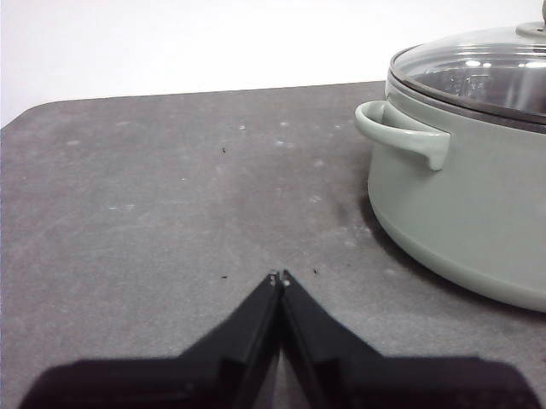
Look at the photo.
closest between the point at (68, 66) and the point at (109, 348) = The point at (109, 348).
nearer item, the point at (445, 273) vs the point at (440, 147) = The point at (440, 147).
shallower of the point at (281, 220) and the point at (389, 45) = The point at (281, 220).
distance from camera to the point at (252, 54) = 29 inches.
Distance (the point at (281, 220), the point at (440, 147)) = 7 inches.
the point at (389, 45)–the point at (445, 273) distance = 24 inches.
